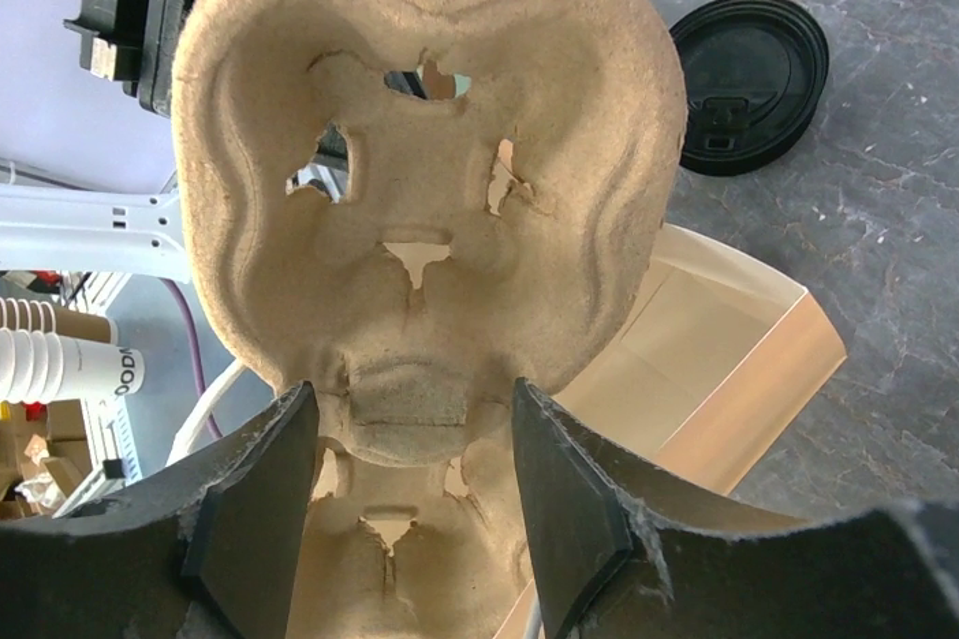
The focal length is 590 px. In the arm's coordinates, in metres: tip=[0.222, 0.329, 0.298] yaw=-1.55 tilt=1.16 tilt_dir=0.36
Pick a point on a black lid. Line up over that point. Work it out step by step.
Black lid: pixel (749, 41)
Going straight down, the gripper lands at: (412, 396)
Offset right in the picture ≈ 0.057 m
Offset up in the picture ≈ 0.208 m
Picture right, in the arm's axes = (cos(yaw), sin(yaw)) = (cos(-1.55), sin(-1.55)) = (0.021, -1.000)
Picture up, in the arm's axes = (-sin(yaw), cos(yaw)) = (1.000, 0.021)
Move = offset right × picture right + offset up × picture up = 0.057 × (0.021, -1.000) + 0.208 × (1.000, 0.021) = (0.209, -0.053) m
New position = tip + move = (0.222, 0.329) + (0.209, -0.053) = (0.431, 0.276) m
Distance to move = √(0.209² + (-0.053)²) = 0.216 m
Lined up to begin with (within 0.02 m)? 0.216 ≥ 0.02, so no
